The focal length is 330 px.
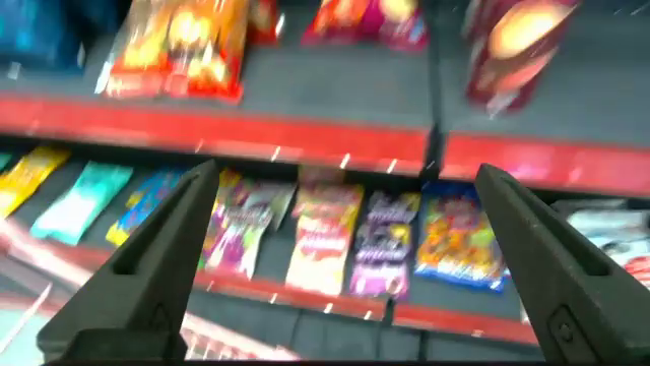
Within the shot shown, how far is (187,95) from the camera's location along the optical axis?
39.4 centimetres

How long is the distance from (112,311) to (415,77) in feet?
1.28

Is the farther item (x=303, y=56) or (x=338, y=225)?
(x=338, y=225)

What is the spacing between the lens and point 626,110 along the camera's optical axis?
0.34 metres

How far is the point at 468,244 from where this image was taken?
0.67 metres

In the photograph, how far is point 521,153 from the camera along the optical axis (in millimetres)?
312

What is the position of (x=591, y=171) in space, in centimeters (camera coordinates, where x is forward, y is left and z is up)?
(30.7, -24.7, 1.5)

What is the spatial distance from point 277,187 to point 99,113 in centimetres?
45.7

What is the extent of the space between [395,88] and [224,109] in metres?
0.19

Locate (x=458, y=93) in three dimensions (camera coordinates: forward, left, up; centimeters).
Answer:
(36.9, -14.9, 10.4)

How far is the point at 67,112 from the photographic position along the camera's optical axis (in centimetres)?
41.2

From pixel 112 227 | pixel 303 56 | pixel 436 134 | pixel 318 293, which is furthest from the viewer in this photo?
pixel 112 227

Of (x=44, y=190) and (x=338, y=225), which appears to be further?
(x=44, y=190)

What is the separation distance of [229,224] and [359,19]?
503 millimetres

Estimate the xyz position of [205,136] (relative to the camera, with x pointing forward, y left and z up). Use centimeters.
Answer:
(38.6, 13.6, 5.8)

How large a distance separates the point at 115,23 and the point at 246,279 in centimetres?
49.0

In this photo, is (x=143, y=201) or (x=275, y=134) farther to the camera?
(x=143, y=201)

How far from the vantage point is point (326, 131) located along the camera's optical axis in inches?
13.54

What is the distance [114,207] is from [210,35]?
731 mm

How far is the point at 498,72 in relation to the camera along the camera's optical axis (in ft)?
1.02

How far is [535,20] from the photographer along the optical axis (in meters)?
0.27

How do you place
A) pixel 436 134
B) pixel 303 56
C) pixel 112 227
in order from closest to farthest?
pixel 436 134 < pixel 303 56 < pixel 112 227

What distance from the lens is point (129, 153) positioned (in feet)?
3.30
